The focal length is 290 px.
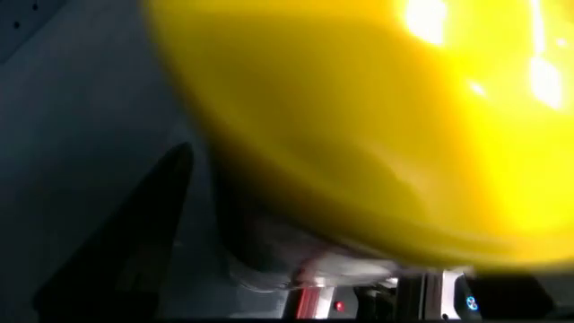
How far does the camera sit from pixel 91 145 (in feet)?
0.762

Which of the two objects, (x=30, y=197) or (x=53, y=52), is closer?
(x=30, y=197)

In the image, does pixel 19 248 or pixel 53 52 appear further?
pixel 53 52

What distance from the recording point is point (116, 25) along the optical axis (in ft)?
0.943

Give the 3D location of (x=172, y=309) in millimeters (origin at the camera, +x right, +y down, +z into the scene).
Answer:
(-76, 94, 197)

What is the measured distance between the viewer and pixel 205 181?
0.773 ft

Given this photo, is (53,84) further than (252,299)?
Yes

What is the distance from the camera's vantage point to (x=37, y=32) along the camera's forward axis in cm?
26.8

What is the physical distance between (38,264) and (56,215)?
0.033 meters

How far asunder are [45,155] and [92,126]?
39mm

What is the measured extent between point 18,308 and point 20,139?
0.401 feet

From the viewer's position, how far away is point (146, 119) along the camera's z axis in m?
0.250

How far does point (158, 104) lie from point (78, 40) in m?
0.103

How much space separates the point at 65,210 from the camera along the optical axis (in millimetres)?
211

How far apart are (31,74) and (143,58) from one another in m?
0.089

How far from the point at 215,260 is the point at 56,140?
15.7cm

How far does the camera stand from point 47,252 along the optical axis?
199 mm

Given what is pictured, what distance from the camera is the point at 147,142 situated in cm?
24.2

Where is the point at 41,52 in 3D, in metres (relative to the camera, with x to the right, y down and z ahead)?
(-0.217, -0.103, 0.260)

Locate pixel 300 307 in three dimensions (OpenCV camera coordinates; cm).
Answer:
(1.0, 10.0, 21.3)

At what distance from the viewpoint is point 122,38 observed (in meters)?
0.281
